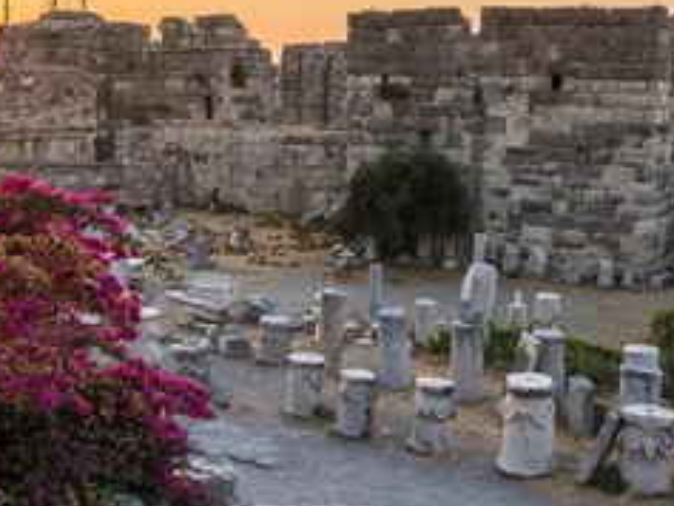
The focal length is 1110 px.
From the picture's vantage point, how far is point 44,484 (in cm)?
528

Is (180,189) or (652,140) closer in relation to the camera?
(652,140)

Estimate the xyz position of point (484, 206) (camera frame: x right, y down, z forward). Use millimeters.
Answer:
(2167, -692, 16366)

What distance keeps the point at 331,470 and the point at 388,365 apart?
2.32 m

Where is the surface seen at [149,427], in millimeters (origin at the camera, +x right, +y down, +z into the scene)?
(-1039, 965, 6105)

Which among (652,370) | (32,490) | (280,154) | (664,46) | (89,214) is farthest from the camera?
(280,154)

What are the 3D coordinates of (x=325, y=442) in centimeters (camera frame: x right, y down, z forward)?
(-10, 154, 904)

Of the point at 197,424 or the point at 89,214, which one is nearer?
the point at 89,214

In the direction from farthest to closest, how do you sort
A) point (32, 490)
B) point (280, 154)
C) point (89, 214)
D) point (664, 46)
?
point (280, 154)
point (664, 46)
point (89, 214)
point (32, 490)

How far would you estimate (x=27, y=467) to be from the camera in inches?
214

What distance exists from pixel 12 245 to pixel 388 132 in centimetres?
1155

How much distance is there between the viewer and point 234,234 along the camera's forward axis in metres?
18.0

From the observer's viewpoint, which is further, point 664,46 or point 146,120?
point 146,120

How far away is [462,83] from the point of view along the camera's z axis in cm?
1638

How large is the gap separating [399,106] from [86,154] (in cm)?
907

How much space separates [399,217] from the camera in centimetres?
1623

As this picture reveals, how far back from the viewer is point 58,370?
202 inches

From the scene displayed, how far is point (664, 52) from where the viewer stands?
1503cm

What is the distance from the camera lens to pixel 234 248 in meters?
17.5

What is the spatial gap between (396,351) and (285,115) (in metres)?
16.6

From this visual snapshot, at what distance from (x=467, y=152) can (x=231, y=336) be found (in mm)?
6129

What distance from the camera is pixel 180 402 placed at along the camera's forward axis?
20.3 ft

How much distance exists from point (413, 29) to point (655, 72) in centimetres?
368
